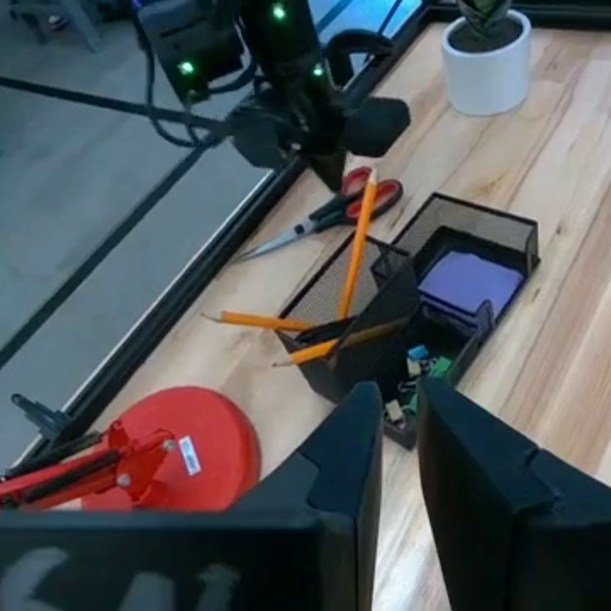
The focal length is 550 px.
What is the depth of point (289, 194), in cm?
63.1
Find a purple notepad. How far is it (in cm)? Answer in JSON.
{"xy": [467, 280], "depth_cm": 48.6}
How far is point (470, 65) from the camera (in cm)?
58.9
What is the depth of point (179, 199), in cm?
211.5
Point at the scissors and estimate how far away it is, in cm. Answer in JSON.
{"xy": [338, 213], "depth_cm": 58.3}
